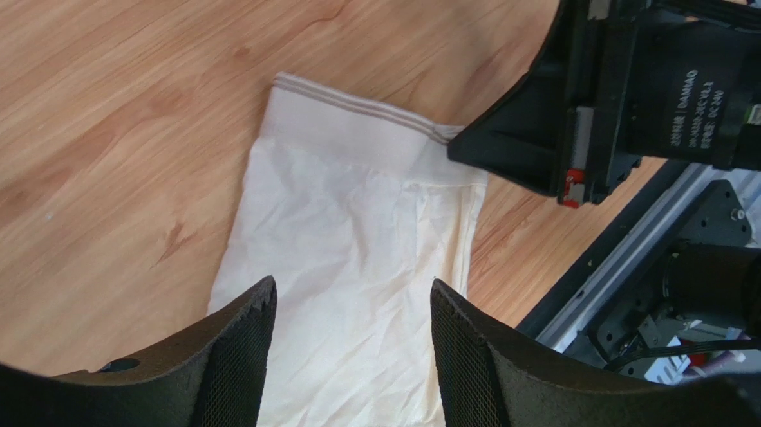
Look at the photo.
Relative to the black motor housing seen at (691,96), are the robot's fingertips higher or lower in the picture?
Lower
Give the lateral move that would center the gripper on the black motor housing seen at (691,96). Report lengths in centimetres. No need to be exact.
Right 13 centimetres
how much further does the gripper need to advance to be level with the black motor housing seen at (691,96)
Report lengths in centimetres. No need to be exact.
6 centimetres
